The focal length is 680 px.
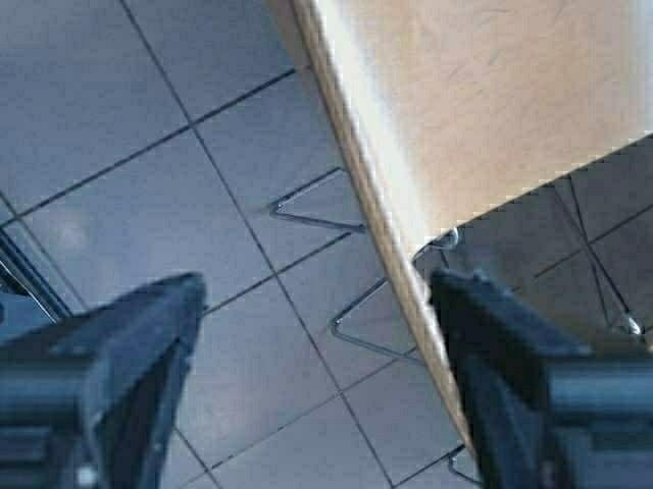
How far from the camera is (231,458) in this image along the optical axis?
128.9cm

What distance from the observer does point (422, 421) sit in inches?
54.82

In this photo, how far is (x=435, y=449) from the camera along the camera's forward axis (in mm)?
1430

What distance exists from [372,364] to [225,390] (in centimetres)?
28.3

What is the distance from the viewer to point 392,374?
4.342ft

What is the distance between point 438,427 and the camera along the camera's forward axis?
1.41 m

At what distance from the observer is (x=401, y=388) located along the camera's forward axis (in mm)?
1342

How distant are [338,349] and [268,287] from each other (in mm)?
191

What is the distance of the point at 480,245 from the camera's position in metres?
1.28

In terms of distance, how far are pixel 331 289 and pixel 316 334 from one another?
92 mm

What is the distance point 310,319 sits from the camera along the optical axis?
1.23 m

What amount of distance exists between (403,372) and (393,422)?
0.386ft

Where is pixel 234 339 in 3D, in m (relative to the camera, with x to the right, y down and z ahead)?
(-0.163, 0.140, 1.205)

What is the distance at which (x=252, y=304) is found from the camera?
1.19 meters

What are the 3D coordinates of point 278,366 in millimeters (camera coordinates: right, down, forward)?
(-88, 194, 1249)

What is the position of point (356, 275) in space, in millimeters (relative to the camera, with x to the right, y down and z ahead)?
(56, 26, 1222)

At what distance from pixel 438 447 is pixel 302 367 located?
0.38 m

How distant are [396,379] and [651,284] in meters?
0.60
